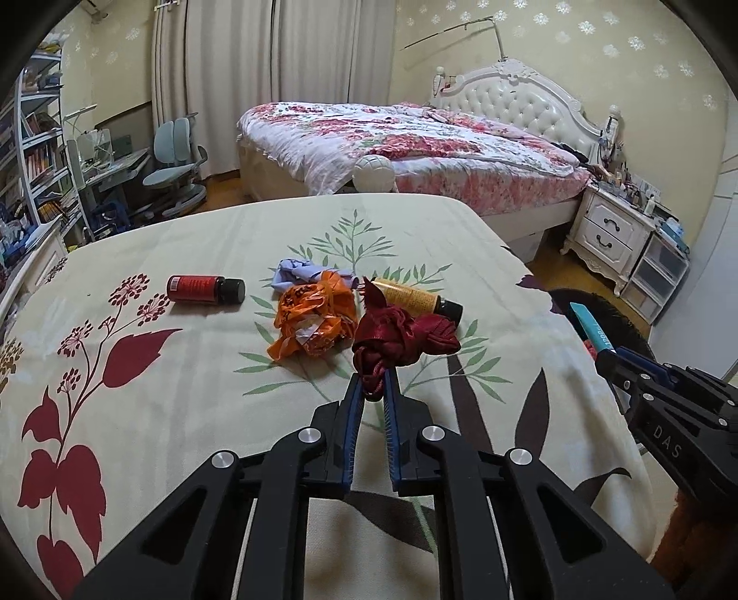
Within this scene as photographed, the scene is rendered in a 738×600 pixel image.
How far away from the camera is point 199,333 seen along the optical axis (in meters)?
0.188

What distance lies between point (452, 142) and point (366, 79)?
251.1cm

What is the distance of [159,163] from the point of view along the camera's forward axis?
168.0cm

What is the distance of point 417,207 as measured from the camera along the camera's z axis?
0.371m

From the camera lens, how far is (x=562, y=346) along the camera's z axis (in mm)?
206

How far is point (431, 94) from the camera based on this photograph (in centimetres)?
235.3

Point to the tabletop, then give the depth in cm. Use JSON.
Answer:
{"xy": [185, 392], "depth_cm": 15.2}

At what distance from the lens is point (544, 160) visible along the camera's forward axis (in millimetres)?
1070

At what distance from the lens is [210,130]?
1.906 metres

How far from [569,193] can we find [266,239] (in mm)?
1631

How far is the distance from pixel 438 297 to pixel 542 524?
0.171 m

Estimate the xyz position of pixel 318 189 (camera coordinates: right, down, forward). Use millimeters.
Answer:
(-122, -283, 619)

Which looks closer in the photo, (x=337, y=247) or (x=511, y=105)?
(x=337, y=247)

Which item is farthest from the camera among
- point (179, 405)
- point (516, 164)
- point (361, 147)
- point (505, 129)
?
point (505, 129)

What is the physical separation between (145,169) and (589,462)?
2917 mm

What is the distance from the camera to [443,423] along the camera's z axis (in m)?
0.153

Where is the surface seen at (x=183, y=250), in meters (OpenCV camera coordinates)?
(-0.221, -0.070, 0.276)

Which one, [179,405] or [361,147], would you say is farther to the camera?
[361,147]
